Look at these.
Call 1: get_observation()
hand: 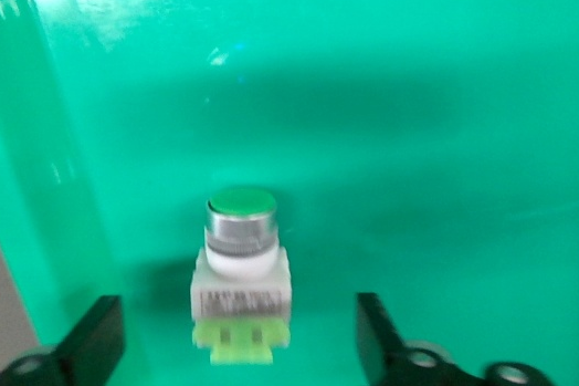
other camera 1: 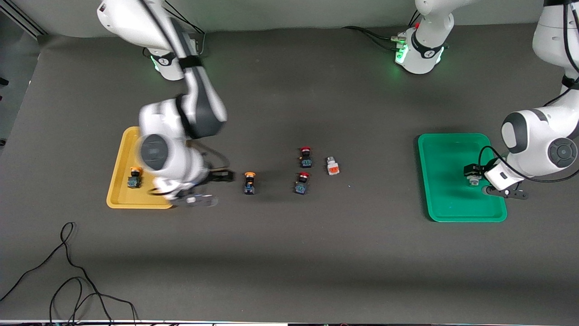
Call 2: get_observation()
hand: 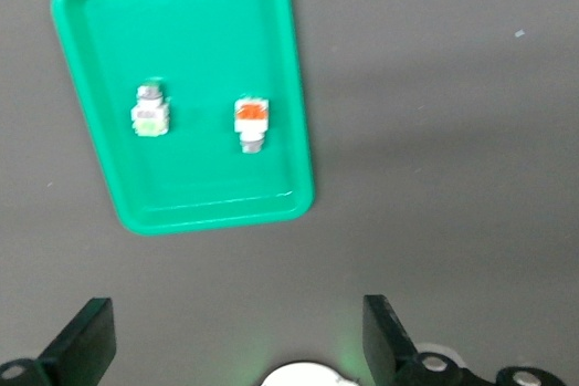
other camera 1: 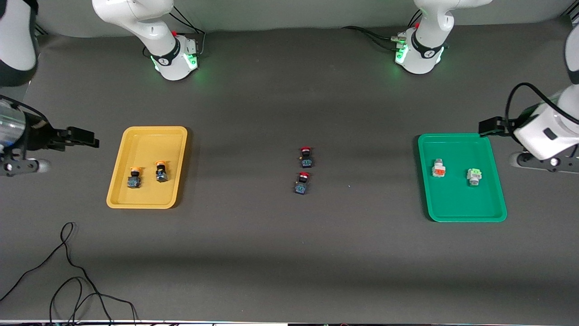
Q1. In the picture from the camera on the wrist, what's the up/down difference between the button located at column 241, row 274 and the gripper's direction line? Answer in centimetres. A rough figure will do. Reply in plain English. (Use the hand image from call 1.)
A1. In the tool frame, the button located at column 241, row 274's up/down displacement from the approach line is 2 centimetres up.

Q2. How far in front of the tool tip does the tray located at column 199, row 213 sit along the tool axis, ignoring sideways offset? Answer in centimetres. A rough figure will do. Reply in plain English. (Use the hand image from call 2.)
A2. Only counting the approach direction, the tray located at column 199, row 213 is forward of the fingertip plane by 43 centimetres.

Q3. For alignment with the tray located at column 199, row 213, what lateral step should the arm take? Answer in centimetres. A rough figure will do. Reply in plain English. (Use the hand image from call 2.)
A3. Measured sideways from the fingers, the position of the tray located at column 199, row 213 is 9 centimetres to the left.

